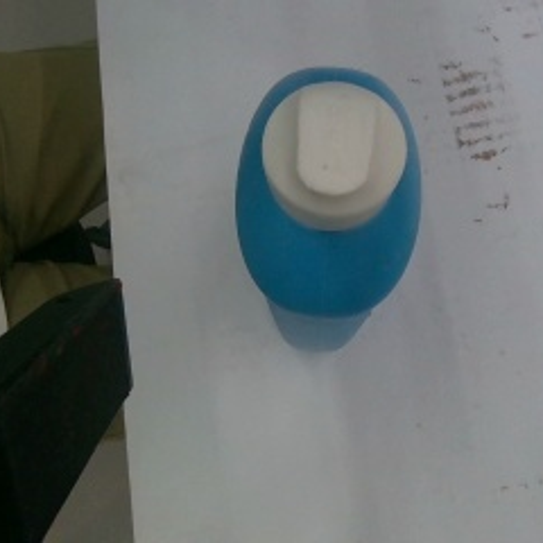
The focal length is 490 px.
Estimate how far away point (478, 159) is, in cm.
31.1
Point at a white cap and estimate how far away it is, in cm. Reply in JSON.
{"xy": [333, 139], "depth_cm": 10.0}
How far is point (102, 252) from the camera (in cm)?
51.8
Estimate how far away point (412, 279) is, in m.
0.295
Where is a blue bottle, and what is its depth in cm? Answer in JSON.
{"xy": [326, 186], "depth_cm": 9.8}
